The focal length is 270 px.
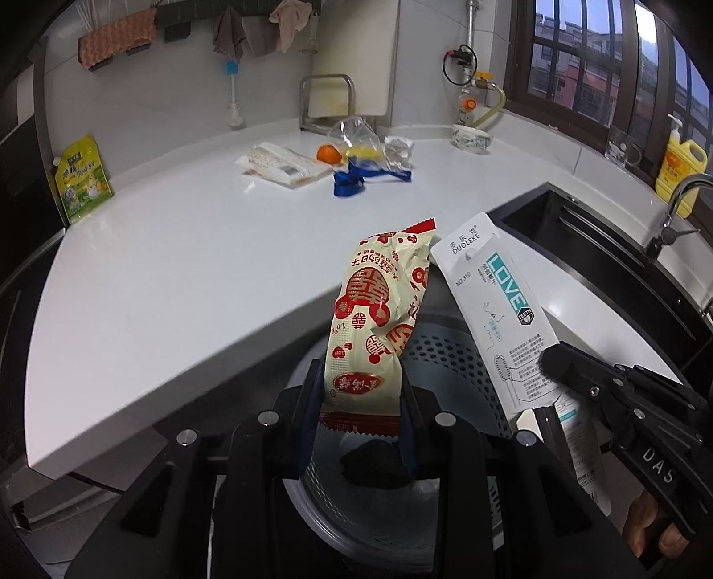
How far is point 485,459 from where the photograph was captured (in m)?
0.063

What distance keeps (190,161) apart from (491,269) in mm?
655

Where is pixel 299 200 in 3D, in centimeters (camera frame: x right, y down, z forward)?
(-7.2, -12.5, 32.5)

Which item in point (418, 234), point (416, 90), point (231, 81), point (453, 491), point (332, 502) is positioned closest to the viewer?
point (453, 491)

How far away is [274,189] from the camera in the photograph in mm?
351

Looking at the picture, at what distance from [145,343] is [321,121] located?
688 millimetres

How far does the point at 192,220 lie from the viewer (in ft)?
0.958

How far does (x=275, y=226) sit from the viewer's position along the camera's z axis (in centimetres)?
27.8

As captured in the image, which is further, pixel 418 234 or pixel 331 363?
pixel 418 234

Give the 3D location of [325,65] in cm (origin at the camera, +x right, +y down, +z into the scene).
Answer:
(-8.0, -58.7, 49.6)

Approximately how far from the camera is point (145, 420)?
0.475ft

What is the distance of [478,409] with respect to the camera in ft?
1.035

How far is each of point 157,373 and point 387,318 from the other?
16.2cm

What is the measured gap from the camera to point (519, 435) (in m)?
0.064

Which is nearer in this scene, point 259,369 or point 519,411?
point 519,411

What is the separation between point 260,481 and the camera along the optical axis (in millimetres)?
51

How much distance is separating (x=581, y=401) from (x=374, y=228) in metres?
0.245

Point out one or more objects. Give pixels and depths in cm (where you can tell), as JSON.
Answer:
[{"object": "clear plastic bag", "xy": [357, 138]}, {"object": "grey perforated trash bin", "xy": [450, 356], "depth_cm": 32.2}, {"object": "blue bag", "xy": [350, 181], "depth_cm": 33.1}, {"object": "white toothbrush package", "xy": [486, 290], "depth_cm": 16.2}, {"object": "yellow-green pouch", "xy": [83, 178]}, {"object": "black sink", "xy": [579, 250], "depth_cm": 49.0}]
